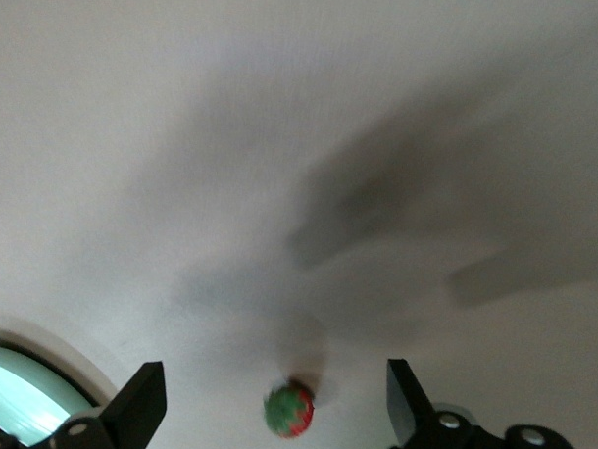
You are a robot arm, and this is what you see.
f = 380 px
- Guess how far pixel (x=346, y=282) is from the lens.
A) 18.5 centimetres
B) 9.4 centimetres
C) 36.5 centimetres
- A
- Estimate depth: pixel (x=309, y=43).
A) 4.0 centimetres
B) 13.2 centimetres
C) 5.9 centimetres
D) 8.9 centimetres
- B
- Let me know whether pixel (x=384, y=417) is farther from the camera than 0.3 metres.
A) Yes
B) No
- B
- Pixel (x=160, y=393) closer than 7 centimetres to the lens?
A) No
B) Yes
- A
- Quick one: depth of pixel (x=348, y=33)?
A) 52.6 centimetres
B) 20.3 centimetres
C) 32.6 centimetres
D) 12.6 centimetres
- D
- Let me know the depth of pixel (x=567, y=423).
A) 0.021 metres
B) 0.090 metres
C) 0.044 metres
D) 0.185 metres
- D
